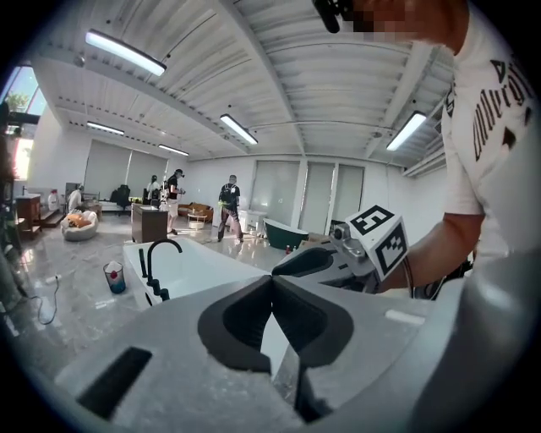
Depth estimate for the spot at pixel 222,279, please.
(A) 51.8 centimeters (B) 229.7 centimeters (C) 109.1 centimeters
C
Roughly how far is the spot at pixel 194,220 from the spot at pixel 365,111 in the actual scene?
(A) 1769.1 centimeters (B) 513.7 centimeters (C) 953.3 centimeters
B
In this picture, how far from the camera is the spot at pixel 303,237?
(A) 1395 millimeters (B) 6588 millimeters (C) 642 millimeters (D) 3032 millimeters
D
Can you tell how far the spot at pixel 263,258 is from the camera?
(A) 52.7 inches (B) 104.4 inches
B
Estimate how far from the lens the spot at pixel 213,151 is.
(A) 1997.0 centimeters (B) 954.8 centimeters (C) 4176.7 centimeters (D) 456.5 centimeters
D
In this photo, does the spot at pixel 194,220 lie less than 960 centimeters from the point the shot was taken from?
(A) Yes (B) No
A
